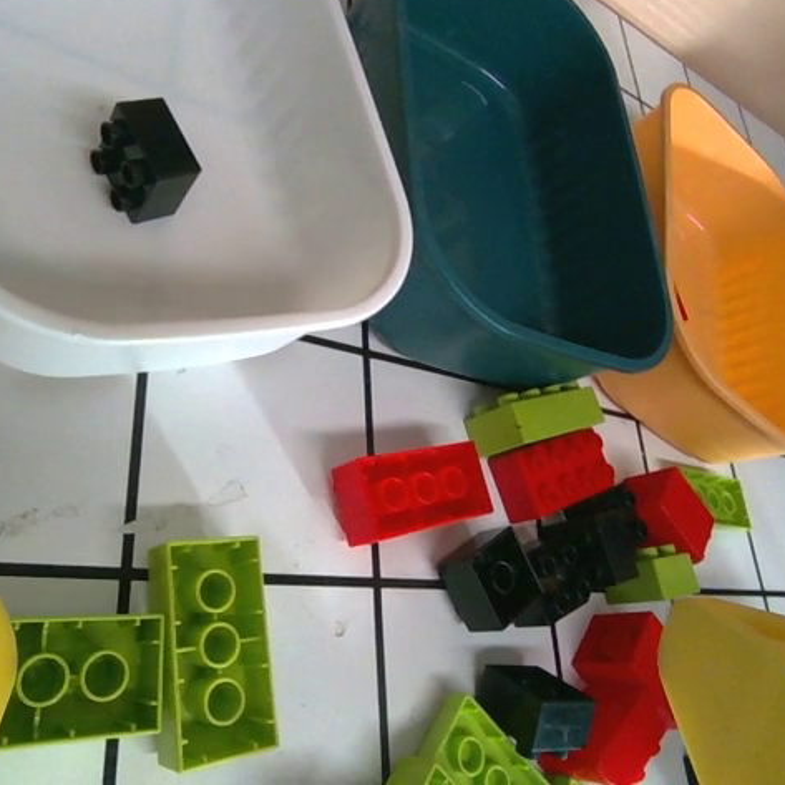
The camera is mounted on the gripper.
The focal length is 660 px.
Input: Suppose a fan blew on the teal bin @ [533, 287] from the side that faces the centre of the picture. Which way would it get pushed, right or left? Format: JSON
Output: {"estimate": "right"}
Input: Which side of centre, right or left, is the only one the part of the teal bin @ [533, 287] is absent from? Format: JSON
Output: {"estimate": "left"}
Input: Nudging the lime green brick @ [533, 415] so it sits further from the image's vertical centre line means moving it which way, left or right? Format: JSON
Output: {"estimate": "right"}
